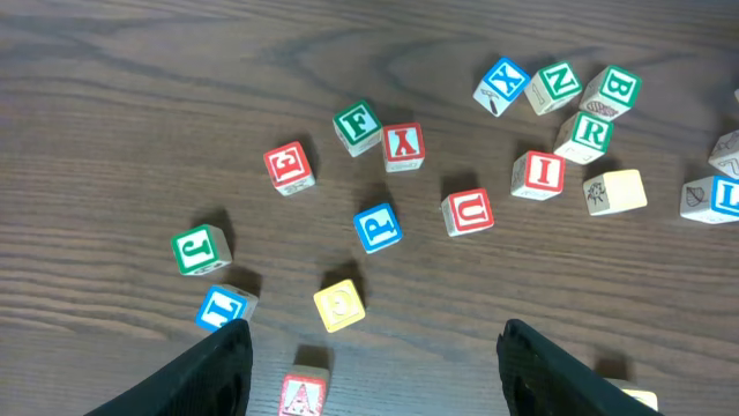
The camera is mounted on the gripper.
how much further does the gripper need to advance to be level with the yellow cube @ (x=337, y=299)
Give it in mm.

147 mm

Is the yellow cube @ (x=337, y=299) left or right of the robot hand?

Left

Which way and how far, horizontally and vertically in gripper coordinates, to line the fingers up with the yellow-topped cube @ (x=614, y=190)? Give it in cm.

Right: 19.1 cm, then down: 4.3 cm

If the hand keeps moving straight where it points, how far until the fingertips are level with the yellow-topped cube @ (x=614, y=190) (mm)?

198 mm

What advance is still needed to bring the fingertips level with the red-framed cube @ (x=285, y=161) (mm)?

208 mm

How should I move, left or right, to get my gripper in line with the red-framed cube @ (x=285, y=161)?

Left

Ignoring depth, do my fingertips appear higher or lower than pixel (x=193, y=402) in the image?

Higher

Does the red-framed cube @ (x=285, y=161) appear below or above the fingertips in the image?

Above

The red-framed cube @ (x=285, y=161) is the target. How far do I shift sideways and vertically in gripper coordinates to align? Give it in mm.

Left: 67 mm, then down: 23 mm

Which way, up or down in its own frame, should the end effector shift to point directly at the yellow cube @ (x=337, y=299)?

Down

